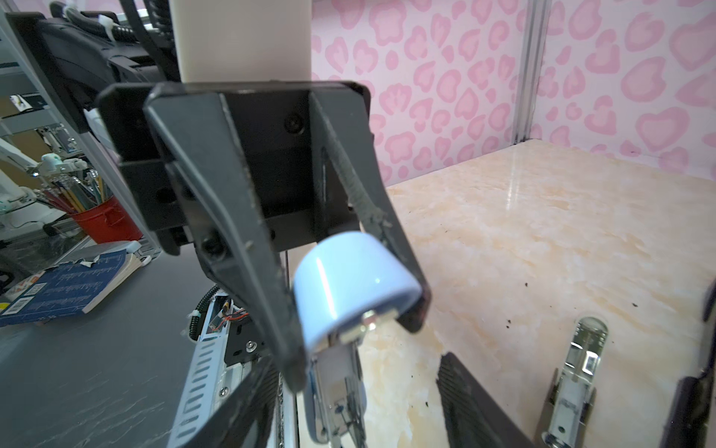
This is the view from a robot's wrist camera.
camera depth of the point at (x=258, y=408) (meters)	0.078
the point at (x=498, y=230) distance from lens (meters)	0.416
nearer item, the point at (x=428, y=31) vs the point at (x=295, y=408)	point at (x=295, y=408)
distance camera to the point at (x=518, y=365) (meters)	0.249
